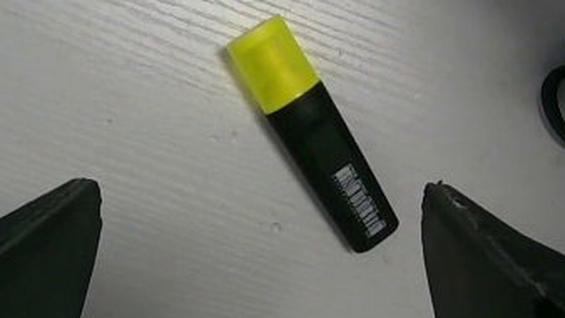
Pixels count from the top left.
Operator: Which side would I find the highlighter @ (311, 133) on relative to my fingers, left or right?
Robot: Right.
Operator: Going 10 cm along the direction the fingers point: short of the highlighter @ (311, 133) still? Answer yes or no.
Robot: No.
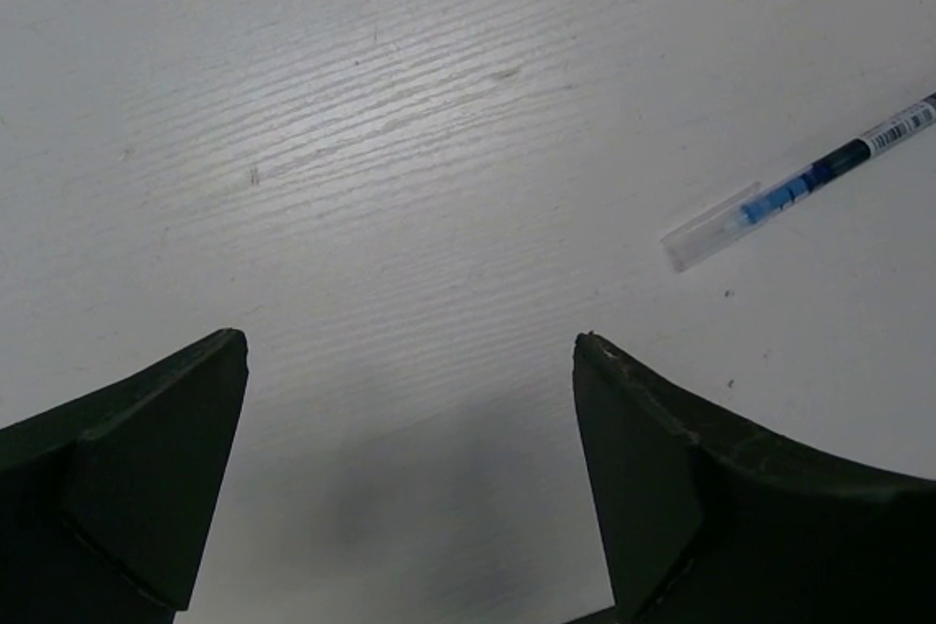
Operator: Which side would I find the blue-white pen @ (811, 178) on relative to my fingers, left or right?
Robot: Right.
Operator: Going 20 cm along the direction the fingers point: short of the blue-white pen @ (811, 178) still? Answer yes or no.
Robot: No.
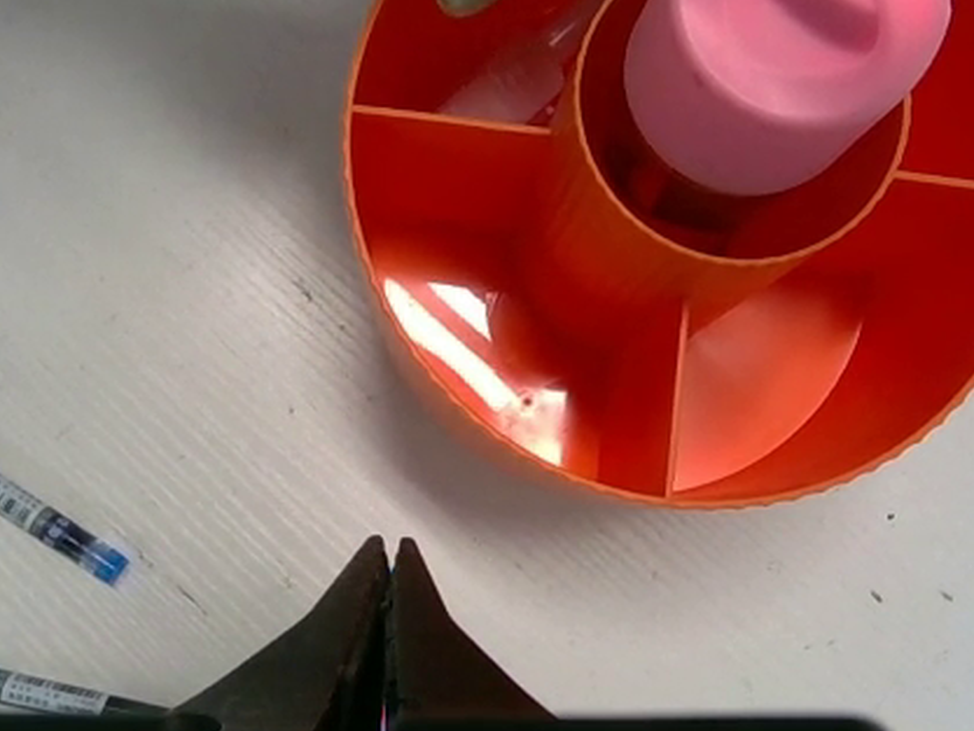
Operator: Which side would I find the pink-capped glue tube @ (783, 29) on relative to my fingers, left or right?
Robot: Right.
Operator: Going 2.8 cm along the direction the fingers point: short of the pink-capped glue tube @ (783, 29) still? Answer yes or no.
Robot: Yes.
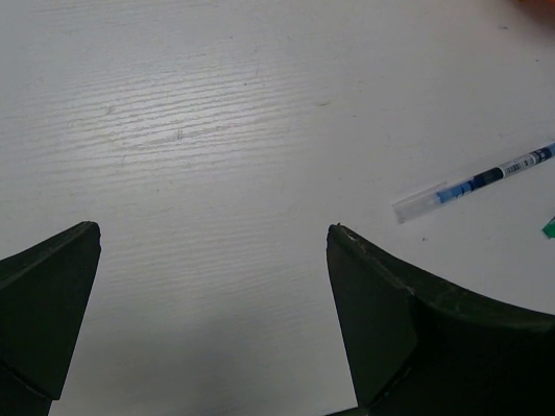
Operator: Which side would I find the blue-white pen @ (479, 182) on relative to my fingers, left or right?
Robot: Right.
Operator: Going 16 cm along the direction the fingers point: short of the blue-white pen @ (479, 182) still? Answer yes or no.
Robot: No.
